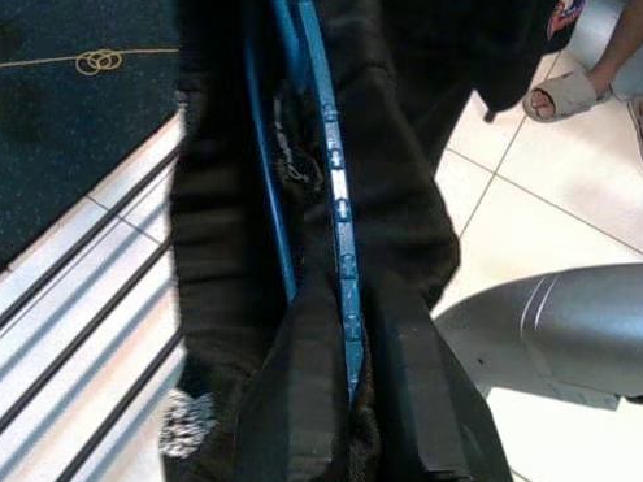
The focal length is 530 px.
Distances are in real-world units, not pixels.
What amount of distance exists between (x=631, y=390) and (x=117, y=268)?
78.9cm

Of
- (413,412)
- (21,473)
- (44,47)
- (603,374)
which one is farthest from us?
(44,47)

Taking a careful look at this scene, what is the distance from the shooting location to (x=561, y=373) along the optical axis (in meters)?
0.38

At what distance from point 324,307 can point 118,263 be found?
90.5cm

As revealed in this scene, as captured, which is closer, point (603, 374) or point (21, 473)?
point (603, 374)

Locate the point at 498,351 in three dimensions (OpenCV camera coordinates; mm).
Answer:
(137, 86, 416)

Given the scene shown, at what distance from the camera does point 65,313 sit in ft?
2.79

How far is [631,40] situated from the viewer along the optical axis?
1257 millimetres

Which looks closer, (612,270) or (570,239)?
(612,270)

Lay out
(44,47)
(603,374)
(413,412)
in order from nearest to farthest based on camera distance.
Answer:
(413,412) < (603,374) < (44,47)

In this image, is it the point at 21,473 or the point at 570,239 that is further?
the point at 570,239

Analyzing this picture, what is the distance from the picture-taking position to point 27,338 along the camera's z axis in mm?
822

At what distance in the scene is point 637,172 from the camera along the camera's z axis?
125.1 centimetres

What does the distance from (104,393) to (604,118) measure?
4.227ft

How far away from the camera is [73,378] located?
808mm

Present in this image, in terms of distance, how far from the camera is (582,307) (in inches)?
14.04

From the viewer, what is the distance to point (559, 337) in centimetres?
36.5

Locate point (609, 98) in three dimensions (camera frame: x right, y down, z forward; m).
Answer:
(0.752, -0.374, 1.377)

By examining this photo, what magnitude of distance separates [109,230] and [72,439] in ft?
1.15

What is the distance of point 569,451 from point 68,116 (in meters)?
1.10

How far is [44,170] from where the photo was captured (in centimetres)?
95.2

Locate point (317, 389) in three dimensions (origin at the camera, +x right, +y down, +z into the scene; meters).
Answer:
(-0.001, 0.017, 0.062)

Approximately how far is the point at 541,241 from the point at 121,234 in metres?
0.83
